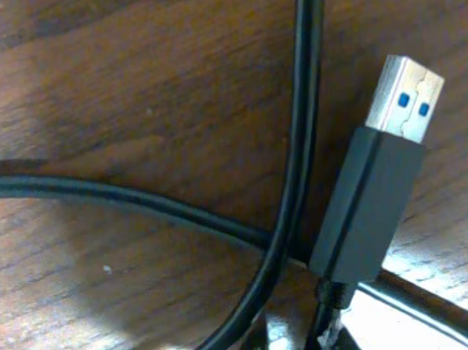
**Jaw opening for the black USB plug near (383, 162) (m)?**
0.013m

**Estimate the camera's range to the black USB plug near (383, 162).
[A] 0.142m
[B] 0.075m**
B

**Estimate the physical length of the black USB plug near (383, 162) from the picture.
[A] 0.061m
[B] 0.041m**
B

